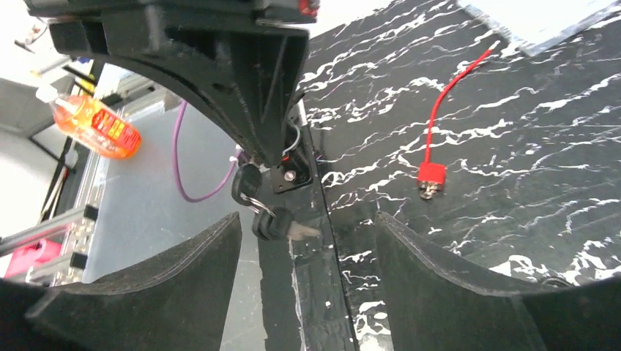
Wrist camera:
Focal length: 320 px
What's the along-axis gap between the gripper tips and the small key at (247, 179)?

Approximately 3.9cm.

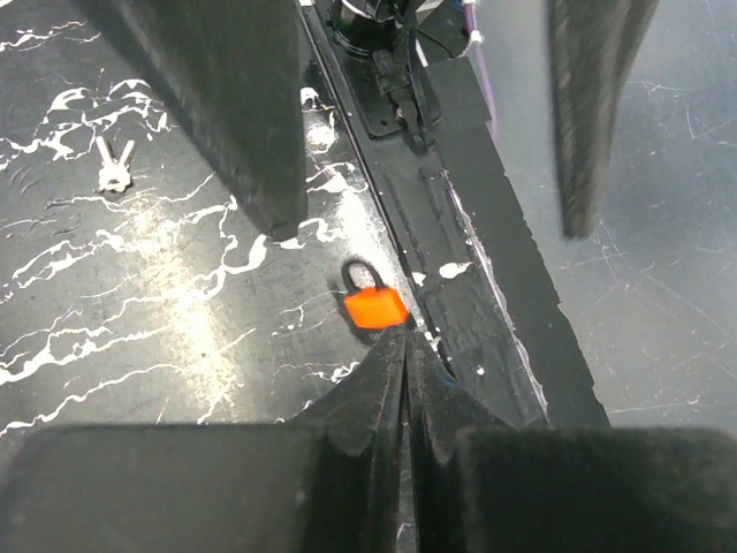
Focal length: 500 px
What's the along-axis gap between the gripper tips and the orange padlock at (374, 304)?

Approximately 14.9cm.

